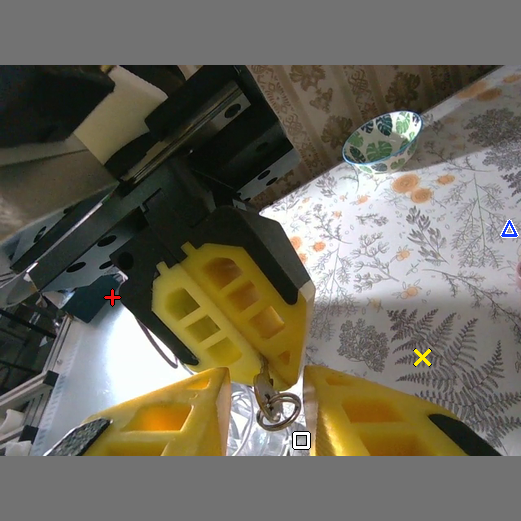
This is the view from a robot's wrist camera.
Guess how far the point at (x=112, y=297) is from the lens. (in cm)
79.1 cm
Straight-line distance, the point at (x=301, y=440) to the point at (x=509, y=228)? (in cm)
32.9 cm
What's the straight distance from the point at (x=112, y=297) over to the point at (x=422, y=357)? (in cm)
71.2 cm
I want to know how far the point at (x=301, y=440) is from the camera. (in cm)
32.6 cm
